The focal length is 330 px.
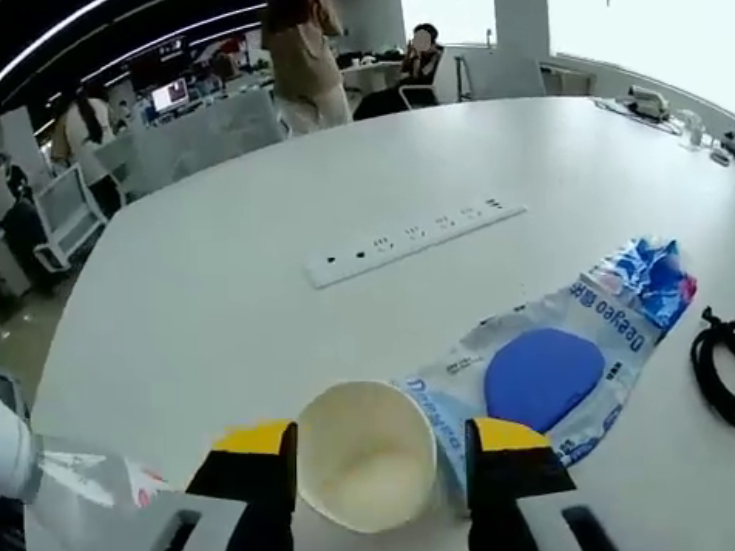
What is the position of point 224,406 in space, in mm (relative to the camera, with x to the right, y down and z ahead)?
(-120, 109, 238)

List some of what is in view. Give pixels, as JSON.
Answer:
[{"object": "white paper cup", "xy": [366, 456]}]

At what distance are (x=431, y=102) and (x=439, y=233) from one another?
249.7 centimetres

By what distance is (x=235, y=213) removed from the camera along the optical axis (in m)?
0.50

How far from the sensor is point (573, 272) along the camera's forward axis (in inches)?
11.58

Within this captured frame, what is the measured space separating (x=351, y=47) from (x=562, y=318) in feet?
19.73

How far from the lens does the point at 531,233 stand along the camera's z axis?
353mm

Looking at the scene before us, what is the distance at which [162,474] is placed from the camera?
18.9cm

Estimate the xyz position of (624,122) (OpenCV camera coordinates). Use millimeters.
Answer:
(862, -524, 753)

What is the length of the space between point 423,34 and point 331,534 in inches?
116.52

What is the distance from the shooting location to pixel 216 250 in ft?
1.40

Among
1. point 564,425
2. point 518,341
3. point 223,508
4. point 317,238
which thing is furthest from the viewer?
point 317,238

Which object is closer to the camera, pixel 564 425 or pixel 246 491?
pixel 246 491

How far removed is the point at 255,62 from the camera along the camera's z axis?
167.19 inches

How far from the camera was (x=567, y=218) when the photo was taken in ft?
1.21

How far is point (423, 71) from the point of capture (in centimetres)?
231.2

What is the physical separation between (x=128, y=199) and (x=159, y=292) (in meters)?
2.01

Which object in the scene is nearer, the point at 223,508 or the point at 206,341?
the point at 223,508
